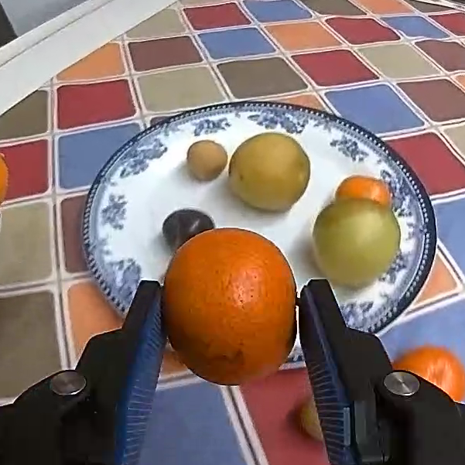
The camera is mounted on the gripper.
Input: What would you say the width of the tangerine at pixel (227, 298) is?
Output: 0.03 m.
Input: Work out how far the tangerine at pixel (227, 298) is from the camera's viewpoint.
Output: 0.10 m.
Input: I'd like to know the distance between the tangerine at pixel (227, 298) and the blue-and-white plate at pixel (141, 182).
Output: 0.22 m.
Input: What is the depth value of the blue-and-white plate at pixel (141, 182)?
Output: 0.32 m.
